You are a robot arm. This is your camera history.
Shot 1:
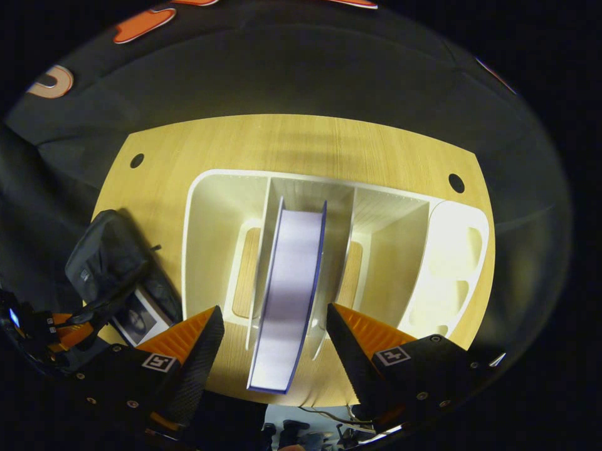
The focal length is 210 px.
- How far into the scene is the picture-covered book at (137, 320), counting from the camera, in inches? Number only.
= 10.8
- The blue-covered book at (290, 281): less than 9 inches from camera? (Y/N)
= Y
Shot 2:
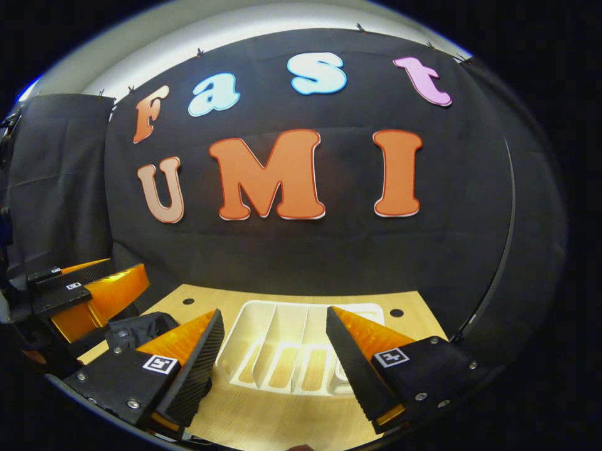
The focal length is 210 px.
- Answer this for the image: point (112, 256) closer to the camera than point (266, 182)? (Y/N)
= N
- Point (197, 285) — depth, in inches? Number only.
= 33.1
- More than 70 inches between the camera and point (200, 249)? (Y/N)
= N
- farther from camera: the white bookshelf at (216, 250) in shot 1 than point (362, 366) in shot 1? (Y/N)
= Y
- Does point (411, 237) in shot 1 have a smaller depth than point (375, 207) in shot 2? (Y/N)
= Y
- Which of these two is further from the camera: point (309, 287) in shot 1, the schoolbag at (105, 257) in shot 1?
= schoolbag at (105, 257) in shot 1
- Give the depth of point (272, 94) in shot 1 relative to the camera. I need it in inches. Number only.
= 12.5
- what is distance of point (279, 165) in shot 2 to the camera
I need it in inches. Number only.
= 22.2
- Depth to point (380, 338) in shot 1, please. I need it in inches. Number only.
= 3.5
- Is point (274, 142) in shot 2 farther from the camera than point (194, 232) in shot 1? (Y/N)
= Y
